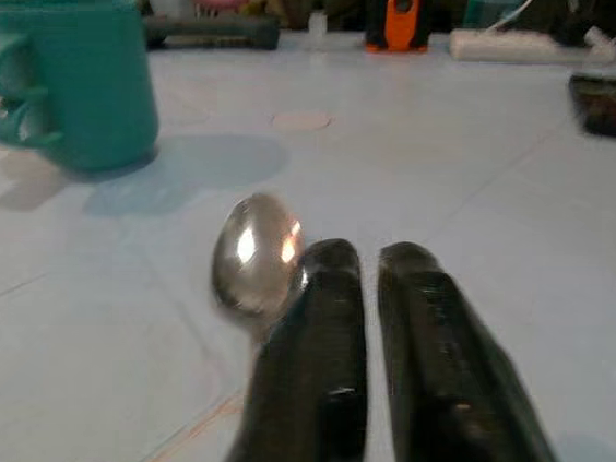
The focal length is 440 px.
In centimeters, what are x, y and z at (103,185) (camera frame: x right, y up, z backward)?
(-12.4, 2.8, -27.2)

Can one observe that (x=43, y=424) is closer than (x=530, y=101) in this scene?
Yes

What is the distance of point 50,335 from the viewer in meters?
0.173

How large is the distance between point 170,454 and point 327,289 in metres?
0.095

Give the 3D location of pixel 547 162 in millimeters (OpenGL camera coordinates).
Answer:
(168, 48, -302)

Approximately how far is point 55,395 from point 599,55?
2.045 ft

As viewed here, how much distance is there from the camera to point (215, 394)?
0.150m

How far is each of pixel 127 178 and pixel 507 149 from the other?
26.5cm

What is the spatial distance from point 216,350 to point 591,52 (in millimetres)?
573

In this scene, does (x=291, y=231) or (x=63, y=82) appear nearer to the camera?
(x=291, y=231)

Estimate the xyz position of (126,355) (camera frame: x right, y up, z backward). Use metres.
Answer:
(-0.067, -0.046, -0.164)

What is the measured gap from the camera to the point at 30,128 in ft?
0.754

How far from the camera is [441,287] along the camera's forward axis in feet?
0.239

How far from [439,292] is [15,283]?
0.198 metres

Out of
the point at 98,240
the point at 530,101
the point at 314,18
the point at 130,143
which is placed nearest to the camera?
the point at 98,240

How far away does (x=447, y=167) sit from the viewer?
0.293 metres

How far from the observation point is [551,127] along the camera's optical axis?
0.358 meters

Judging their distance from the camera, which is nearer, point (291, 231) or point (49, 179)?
point (291, 231)

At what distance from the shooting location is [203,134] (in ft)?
1.107

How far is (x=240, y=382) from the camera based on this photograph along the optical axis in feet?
0.504

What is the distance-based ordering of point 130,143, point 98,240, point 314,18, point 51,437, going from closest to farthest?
point 51,437, point 98,240, point 130,143, point 314,18

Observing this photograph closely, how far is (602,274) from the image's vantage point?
0.659ft

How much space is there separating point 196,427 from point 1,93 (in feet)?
0.599
